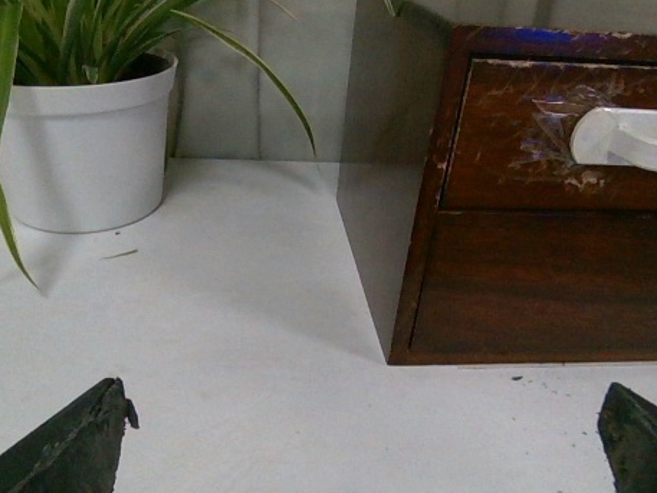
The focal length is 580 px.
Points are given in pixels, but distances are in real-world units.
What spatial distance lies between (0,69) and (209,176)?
0.913ft

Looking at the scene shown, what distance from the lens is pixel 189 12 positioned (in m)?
0.567

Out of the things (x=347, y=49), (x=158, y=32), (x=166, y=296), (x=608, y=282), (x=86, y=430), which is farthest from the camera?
(x=347, y=49)

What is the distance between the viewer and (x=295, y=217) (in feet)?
1.842

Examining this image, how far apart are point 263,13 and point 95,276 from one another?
1.015 feet

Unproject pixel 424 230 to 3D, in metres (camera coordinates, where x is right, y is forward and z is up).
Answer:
(0.053, 0.324, 0.008)

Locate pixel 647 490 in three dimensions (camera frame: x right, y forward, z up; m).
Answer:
(0.049, 0.086, -0.037)

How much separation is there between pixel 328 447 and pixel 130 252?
0.260 metres

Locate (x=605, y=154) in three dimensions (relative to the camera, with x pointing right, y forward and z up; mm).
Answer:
(144, 308, 47)

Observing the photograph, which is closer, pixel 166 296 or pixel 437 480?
pixel 437 480

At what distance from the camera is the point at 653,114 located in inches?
11.86

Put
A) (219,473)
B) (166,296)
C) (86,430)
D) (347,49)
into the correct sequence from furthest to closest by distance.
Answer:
(347,49) > (166,296) > (219,473) > (86,430)

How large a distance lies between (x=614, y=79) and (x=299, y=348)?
23.9 cm

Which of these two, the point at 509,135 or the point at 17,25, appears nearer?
the point at 509,135

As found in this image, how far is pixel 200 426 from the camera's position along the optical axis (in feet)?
1.041

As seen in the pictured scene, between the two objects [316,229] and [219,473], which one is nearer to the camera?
[219,473]

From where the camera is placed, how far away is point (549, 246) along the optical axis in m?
0.337

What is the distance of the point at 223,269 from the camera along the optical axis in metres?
0.468

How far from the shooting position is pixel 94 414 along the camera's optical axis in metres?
0.083

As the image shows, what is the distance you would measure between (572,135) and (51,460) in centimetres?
29.6

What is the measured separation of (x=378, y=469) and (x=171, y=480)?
0.359ft

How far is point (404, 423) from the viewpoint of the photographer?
0.334m

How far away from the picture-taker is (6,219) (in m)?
0.371
